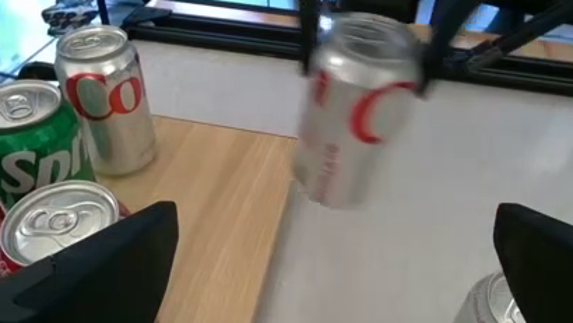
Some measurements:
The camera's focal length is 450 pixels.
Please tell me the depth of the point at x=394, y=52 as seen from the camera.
Approximately 0.245 m.
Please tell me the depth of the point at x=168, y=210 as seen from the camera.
Approximately 0.101 m.
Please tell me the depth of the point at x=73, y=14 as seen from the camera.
Approximately 2.231 m.
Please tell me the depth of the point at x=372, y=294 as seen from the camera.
Approximately 0.383 m.
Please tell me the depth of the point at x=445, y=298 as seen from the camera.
Approximately 0.384 m.
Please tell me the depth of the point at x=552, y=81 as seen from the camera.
Approximately 0.624 m.
